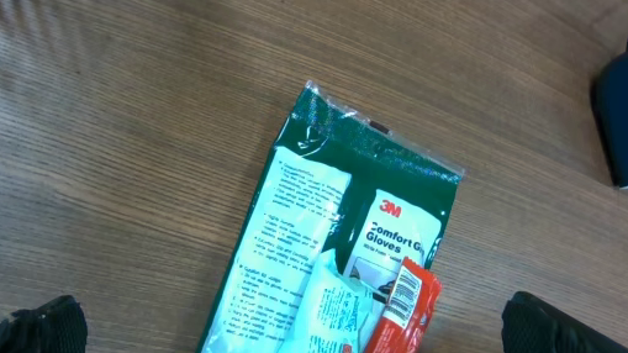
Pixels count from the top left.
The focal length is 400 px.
additional distance the spot at (466,82) beyond the spot at (311,268): 8.9 cm
measured depth of the glove packet at (306,249): 24.4 cm
distance camera to the spot at (304,17): 28.4 cm
the spot at (244,159) range from camera: 25.4 cm
